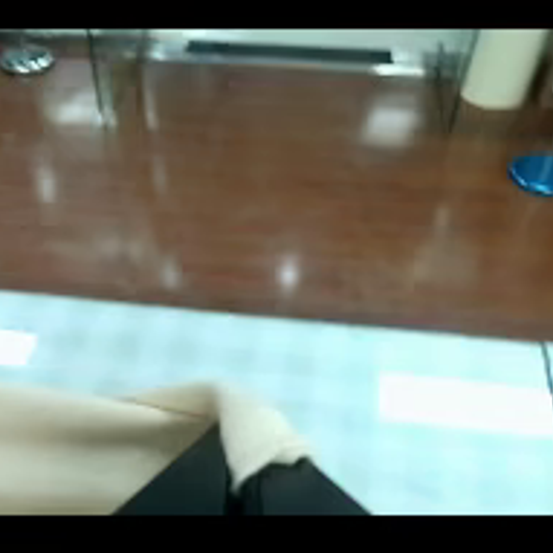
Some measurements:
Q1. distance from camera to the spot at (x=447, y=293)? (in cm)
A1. 76.3 centimeters.

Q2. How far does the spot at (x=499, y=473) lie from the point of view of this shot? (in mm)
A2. 606 millimeters.

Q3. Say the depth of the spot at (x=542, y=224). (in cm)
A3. 85.4 centimeters.

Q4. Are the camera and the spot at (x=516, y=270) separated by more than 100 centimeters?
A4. No.

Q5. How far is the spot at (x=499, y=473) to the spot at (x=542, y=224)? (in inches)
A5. 14.6 inches.

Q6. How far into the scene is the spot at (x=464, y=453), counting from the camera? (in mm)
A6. 619 millimeters.

